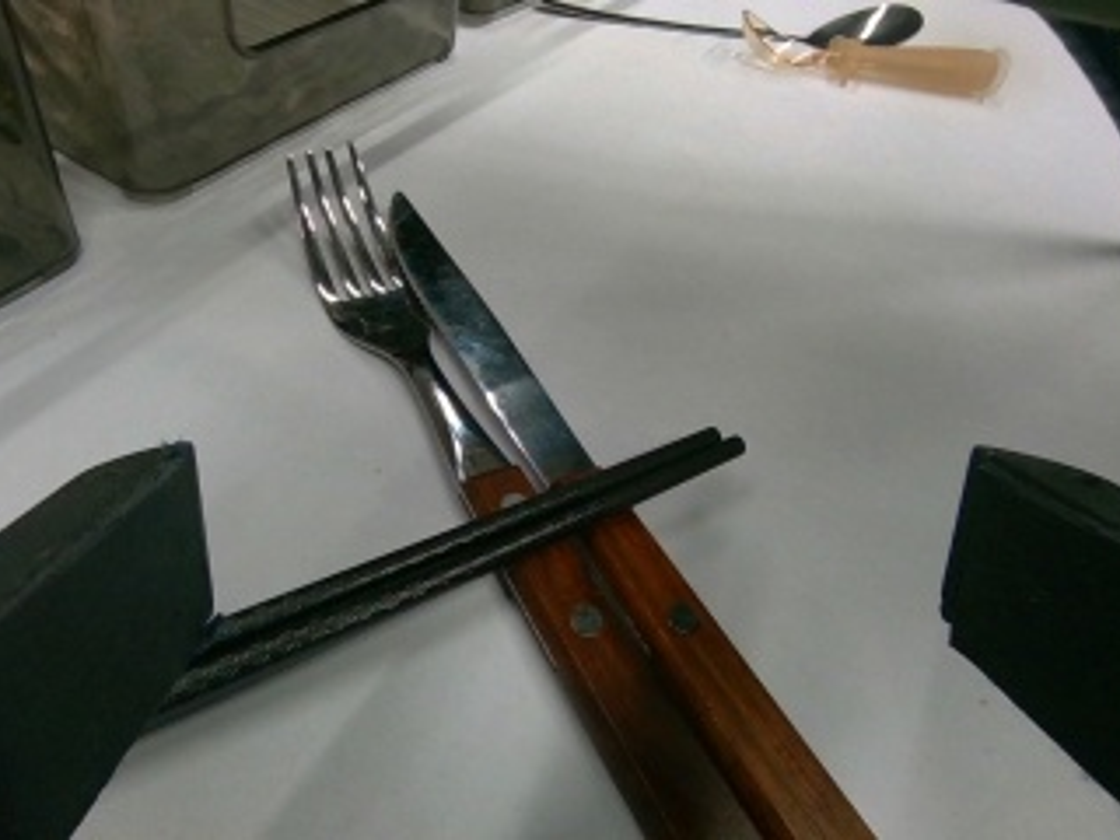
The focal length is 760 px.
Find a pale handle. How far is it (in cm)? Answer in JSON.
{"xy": [953, 71], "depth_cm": 34.2}
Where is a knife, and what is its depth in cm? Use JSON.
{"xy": [792, 799], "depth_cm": 12.0}
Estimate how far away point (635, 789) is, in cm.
12.1
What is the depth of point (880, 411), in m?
0.202
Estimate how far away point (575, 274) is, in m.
0.218
